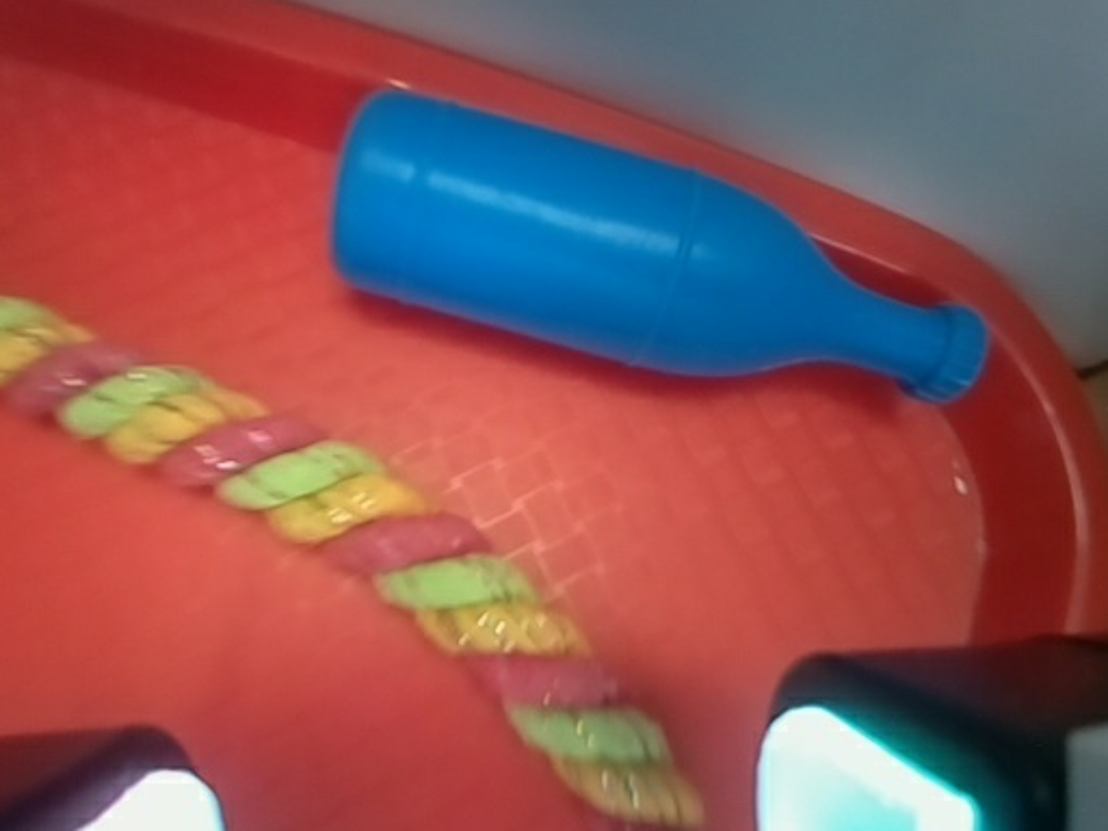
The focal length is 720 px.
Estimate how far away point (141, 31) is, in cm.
12.5
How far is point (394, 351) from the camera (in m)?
0.13
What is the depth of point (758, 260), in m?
0.11
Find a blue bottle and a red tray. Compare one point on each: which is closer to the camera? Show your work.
Blue bottle: at (481, 217), depth: about 10.7 cm
Red tray: at (102, 137), depth: about 13.2 cm
Depths: 10.7 < 13.2
Closer: blue bottle
